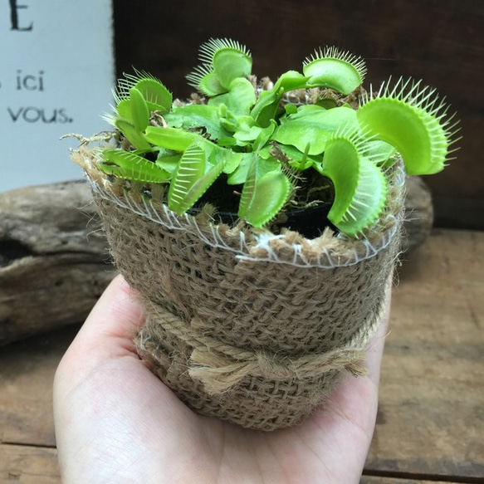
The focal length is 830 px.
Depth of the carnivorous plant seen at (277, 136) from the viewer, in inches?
9.3
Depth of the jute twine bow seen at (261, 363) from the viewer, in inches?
9.4
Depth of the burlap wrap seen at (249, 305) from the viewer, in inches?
9.2
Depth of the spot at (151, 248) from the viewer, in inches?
9.6
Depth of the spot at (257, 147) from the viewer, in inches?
9.2
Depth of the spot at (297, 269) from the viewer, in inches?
8.6
